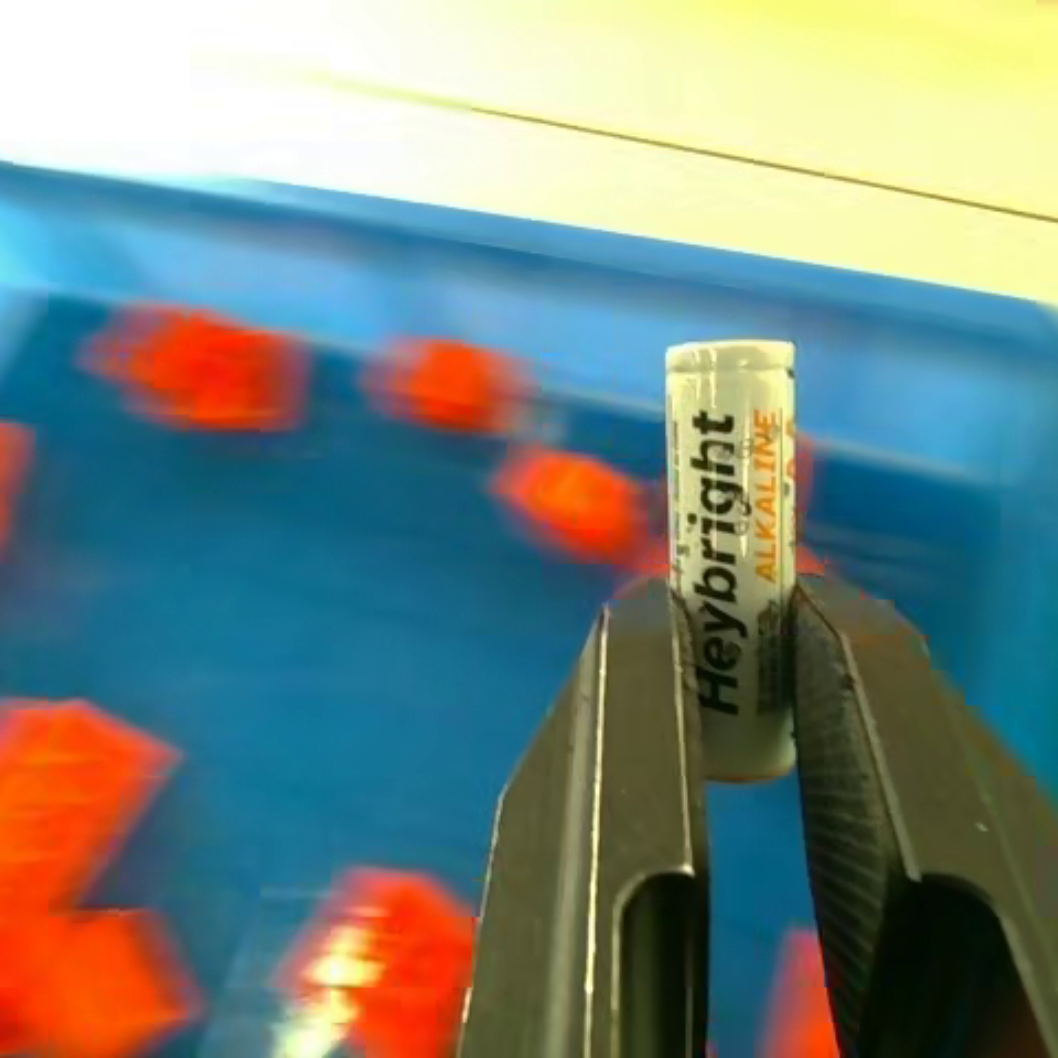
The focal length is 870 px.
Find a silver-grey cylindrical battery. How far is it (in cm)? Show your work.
Location: (728, 386)
Opposite edges: (730, 342), (736, 781)
Span in the image = √((736 − 730)² + (781 − 342)²) = 439 px
True span ≈ 4.5 cm
Depth = focal length × true span / span in the image = 870 × 4.5 / 439 = 8.9 cm
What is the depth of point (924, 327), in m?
0.187
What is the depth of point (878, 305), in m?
0.189
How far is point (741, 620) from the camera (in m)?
0.088
